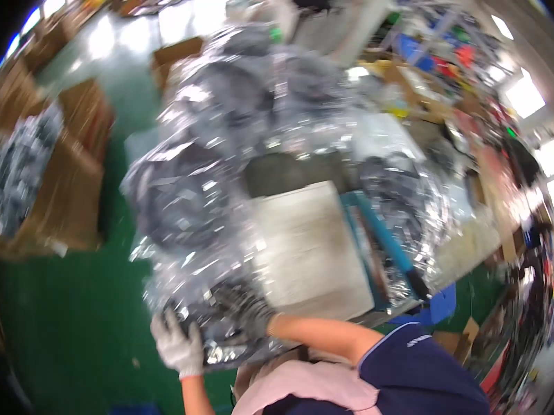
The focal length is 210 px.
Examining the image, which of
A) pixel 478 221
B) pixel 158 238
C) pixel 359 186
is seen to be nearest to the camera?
pixel 158 238

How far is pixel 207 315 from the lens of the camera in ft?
1.41

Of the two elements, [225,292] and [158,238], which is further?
[225,292]

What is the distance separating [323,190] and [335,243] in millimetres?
157

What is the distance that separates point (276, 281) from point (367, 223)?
0.30m

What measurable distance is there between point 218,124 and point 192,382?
0.59 m

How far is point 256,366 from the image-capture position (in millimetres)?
455

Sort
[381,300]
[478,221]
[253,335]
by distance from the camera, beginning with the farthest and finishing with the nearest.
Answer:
1. [478,221]
2. [381,300]
3. [253,335]

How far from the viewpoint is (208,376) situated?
0.90 meters

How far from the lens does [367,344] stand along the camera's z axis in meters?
0.27

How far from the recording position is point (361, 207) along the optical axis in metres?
0.58

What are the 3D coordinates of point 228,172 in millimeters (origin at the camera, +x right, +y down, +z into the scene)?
(-104, -75, 440)

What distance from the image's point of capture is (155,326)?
0.39 meters

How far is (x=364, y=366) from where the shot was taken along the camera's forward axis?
0.722ft

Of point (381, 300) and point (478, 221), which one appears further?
point (478, 221)

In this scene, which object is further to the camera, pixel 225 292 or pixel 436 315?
pixel 436 315

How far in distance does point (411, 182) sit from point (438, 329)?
1.86 m

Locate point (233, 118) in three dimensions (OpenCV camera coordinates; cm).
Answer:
(-10.4, -21.0, 46.6)

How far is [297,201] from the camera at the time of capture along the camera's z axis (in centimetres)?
57.8

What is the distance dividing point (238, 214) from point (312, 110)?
1.100 feet

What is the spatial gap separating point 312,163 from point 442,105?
932 millimetres

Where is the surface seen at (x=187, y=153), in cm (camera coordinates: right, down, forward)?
(-18.6, -11.3, 40.5)

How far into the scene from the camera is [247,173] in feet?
2.21
